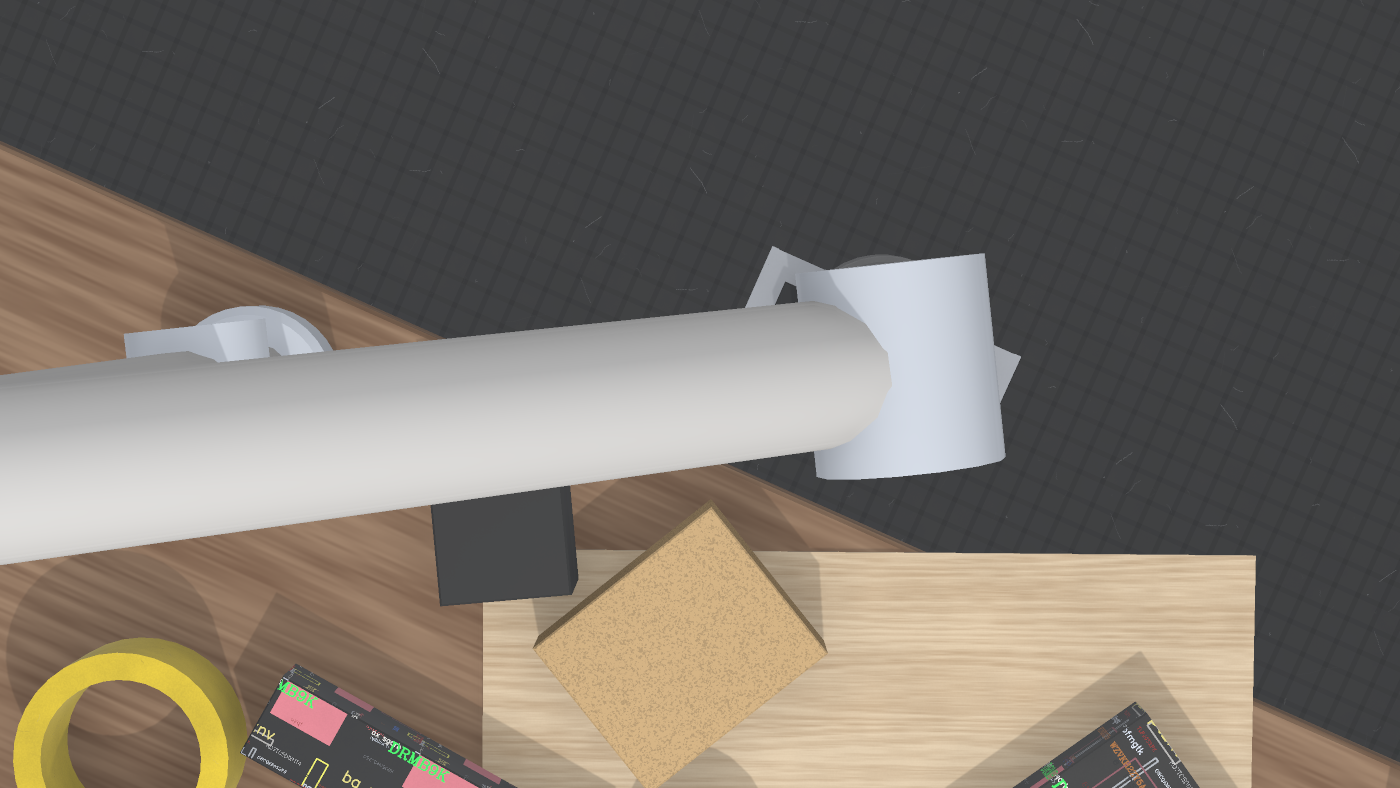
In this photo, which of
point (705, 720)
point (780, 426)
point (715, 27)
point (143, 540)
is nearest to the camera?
point (143, 540)

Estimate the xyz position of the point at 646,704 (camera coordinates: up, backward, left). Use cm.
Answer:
(-14.7, -114.3, 2.5)

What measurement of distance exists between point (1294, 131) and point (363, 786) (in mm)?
1173

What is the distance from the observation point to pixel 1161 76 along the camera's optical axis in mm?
2027

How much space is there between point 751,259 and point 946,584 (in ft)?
2.89

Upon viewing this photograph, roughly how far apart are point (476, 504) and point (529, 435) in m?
0.44

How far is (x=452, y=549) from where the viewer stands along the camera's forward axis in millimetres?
1120

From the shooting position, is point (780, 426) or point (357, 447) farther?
point (780, 426)

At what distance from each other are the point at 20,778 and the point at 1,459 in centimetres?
57.1

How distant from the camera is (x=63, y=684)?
1139mm

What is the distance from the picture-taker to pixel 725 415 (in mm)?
722

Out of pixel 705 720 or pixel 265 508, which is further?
pixel 705 720

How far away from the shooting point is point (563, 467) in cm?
70.2

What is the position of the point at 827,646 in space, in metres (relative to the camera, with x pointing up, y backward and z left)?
(-0.124, -1.184, -0.063)

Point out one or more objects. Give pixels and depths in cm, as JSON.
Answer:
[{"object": "cube", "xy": [505, 547], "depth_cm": 112.0}]

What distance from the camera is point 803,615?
1.18 metres

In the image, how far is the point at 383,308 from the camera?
6.688 ft

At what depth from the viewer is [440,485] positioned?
68.3 centimetres
